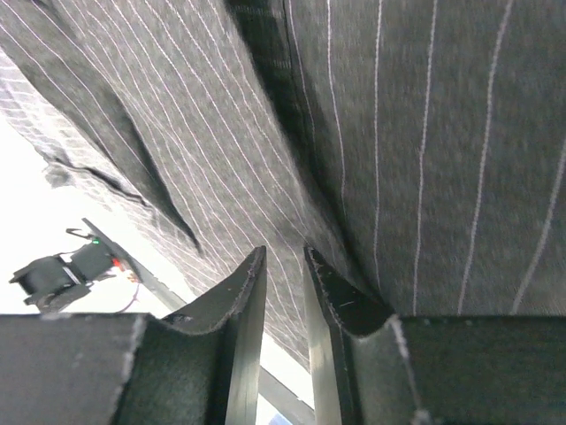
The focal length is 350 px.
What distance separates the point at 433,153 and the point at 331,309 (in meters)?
0.042

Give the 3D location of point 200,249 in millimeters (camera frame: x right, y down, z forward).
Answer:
(-52, 23, 216)

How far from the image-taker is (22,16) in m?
0.178

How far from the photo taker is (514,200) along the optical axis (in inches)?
2.62

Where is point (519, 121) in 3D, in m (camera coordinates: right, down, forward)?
(0.040, -0.015, 0.059)

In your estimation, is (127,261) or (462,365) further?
(127,261)

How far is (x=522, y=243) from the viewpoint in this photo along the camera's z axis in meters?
0.071

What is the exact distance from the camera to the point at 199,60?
0.368 ft

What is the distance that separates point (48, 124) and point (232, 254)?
0.273 metres

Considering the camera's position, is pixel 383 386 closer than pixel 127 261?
Yes

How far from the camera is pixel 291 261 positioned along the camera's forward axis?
149mm

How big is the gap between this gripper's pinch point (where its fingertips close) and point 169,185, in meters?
0.079

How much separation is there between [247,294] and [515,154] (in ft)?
0.226

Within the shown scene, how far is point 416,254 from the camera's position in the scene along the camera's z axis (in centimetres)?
9.1

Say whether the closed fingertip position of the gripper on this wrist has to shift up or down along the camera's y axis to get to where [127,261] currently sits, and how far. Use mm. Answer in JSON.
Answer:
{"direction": "down", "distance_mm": 69}

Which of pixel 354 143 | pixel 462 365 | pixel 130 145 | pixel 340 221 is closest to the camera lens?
pixel 462 365

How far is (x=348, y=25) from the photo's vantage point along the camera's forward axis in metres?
0.073

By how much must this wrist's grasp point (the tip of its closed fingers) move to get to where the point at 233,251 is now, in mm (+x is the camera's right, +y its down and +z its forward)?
(-26, 4, 36)

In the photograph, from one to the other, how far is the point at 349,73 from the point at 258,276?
0.066 meters

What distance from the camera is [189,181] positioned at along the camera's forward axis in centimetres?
17.1

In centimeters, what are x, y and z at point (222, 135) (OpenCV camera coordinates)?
(-2.3, -2.8, 12.9)

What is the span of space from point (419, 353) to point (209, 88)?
0.108 meters

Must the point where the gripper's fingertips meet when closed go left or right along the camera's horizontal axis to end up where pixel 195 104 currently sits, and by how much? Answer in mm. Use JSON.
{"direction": "left", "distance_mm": 32}

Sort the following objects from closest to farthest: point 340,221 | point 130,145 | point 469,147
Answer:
point 469,147 → point 340,221 → point 130,145

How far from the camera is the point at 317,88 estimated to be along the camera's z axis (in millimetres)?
89

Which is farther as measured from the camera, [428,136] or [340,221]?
[340,221]

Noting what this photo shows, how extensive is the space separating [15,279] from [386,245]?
0.631m
